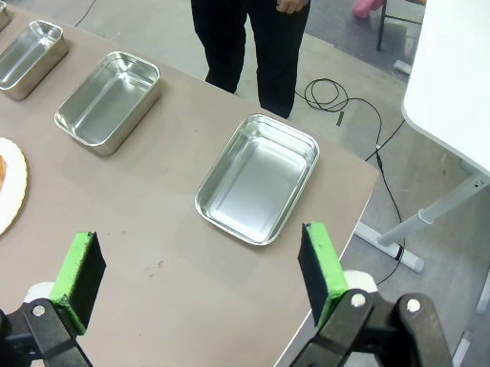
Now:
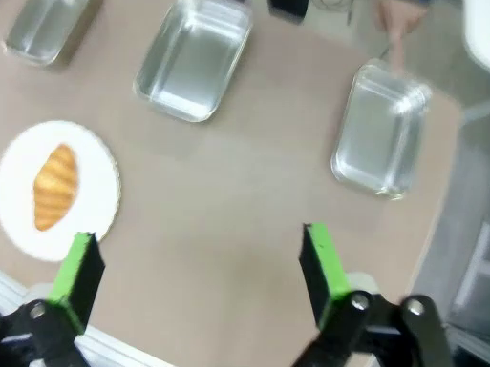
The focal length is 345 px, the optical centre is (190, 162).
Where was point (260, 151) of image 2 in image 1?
[146, 187]
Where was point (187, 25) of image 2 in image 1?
[121, 77]
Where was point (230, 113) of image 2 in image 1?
[130, 152]
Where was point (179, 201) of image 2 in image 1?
[68, 218]
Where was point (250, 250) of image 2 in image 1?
[115, 274]
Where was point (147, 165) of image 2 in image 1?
[54, 183]
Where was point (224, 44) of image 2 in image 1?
[142, 95]
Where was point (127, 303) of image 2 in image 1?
[6, 297]
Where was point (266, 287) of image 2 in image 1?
[123, 315]
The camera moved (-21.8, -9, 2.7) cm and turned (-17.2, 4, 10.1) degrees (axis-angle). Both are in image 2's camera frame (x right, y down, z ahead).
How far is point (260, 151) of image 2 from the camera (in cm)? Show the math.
Match in image 1: (146, 187)
Lens distortion: small
With the camera's turn undone = (146, 187) rotated by (17.2, -4, -10.1) degrees = (116, 92)
Shift in x = 116 - 260 = -144 px
Pixels from centre = 116 - 190 = -74 px
Depth = (focal length * move right - pixels from centre * move ahead) / shift = (345 * (-21.8) - (-74) * 2.7) / (-144) = (-7521 - (-199.8)) / (-144) = -7321.2 / (-144) = 50.8 cm
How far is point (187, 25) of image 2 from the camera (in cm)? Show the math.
Match in image 1: (121, 77)
Lens distortion: too large to triangulate
Depth by eye ≈ 53.0 cm
